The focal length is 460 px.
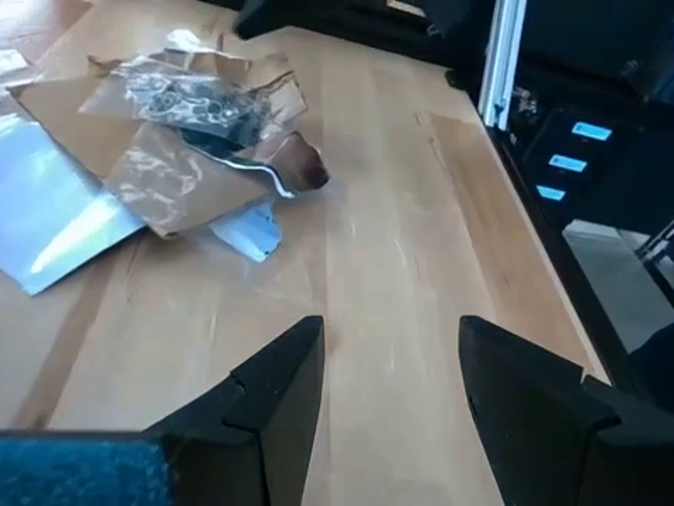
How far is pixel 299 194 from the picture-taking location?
251 millimetres

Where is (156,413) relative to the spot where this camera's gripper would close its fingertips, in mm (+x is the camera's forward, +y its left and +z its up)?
(42, 73, -34)

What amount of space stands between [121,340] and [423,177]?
0.206m

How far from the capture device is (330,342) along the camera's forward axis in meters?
0.189

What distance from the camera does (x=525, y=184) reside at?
33.1 centimetres

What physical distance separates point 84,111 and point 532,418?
0.746 feet

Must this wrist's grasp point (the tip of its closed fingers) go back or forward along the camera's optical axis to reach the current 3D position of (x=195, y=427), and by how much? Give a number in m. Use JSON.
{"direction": "back", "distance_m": 0.051}

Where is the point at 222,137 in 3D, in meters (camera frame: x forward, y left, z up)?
(0.233, 0.058, 0.059)

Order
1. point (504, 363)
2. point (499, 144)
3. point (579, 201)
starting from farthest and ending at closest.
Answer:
point (579, 201)
point (499, 144)
point (504, 363)

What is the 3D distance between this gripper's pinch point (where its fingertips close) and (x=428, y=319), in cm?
10.8

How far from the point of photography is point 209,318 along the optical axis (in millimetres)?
182

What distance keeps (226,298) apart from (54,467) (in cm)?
15.7

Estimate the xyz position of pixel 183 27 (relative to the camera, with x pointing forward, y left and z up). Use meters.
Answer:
(0.360, 0.121, 0.178)

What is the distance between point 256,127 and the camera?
25.2 centimetres

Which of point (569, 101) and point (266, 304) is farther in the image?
point (569, 101)

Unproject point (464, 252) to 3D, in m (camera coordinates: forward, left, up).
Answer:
(0.255, -0.072, 0.000)

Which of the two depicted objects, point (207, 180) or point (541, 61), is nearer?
point (207, 180)

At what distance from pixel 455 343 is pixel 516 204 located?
0.462 feet

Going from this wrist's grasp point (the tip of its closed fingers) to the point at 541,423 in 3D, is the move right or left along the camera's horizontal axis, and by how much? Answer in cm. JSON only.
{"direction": "right", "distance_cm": 1.8}

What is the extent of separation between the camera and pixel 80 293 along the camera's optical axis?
175mm

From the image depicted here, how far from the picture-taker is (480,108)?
39.6 cm

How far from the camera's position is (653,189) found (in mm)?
1728

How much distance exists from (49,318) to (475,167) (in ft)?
0.898

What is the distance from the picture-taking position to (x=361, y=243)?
0.777ft

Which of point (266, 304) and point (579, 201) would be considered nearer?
point (266, 304)

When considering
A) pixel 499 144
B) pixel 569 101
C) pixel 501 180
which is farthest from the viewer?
pixel 569 101

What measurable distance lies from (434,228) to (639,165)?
5.846 ft
